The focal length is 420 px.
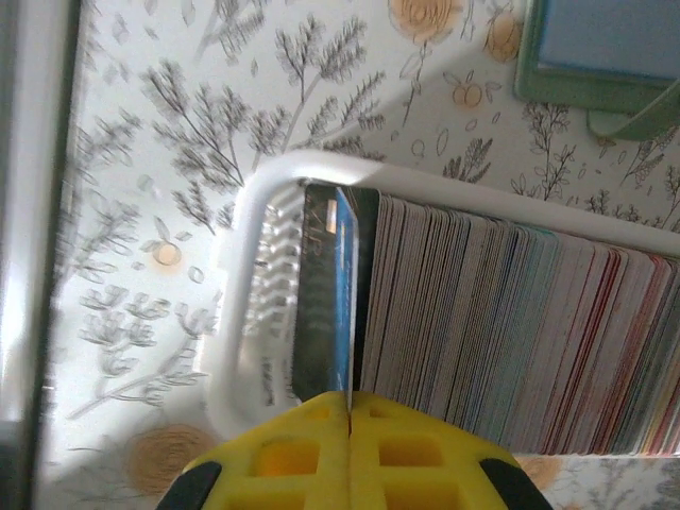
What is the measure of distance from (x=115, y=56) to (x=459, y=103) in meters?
0.131

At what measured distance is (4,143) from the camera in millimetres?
138

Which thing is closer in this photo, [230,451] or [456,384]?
[230,451]

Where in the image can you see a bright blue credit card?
(342, 287)

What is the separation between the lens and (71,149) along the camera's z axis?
0.144 metres

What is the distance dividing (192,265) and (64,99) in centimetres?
7.2

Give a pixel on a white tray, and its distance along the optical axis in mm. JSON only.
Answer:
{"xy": [239, 319], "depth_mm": 169}

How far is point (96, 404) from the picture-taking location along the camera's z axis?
0.556ft

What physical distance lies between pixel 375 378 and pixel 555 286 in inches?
2.70

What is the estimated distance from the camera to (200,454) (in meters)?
0.187

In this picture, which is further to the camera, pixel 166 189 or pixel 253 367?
pixel 253 367

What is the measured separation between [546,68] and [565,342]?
111mm

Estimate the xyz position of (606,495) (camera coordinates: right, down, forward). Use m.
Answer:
(0.172, 0.157, 0.268)

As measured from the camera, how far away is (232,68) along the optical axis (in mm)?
149

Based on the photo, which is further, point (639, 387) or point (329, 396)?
point (639, 387)

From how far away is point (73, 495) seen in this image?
0.583 ft

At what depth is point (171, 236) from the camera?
16.0 centimetres

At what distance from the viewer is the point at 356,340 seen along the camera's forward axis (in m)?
0.125

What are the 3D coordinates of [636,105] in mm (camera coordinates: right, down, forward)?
(135, -68, 188)
